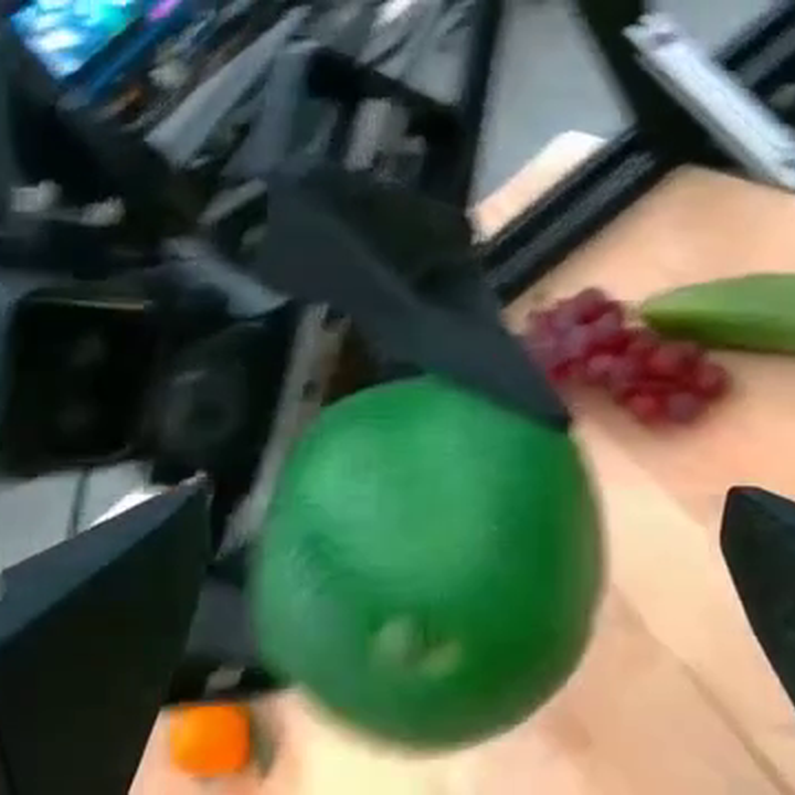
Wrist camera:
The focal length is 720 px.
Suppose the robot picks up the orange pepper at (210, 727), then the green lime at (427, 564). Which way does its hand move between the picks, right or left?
right

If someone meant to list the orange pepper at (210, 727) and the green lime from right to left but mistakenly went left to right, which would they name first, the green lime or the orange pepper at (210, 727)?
the orange pepper

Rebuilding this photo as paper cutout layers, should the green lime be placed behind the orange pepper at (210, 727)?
no

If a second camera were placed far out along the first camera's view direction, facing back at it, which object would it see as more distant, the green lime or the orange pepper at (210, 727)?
the green lime

